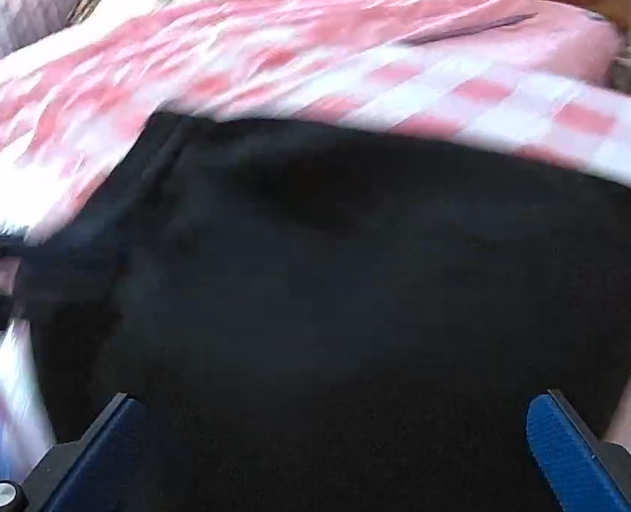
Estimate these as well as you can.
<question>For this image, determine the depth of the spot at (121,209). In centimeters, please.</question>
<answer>25.5 centimeters.</answer>
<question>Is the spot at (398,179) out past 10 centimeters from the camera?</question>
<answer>Yes.</answer>
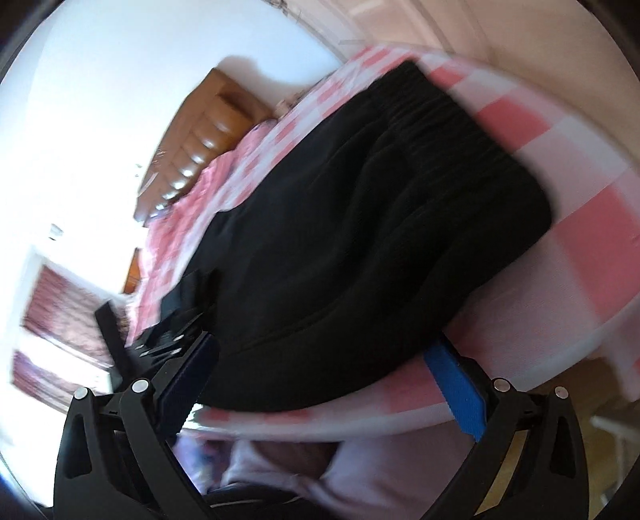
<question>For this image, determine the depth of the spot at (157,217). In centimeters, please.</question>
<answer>179.9 centimeters.</answer>
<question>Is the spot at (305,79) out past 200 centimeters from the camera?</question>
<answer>No.</answer>
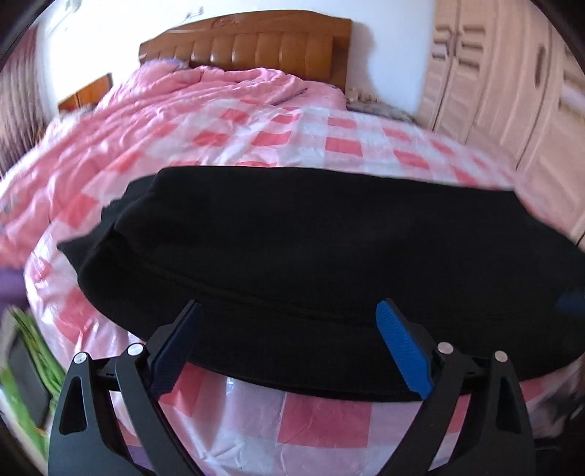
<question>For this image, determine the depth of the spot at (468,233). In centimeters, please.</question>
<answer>19.7 centimeters.</answer>
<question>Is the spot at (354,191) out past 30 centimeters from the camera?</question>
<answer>No.</answer>
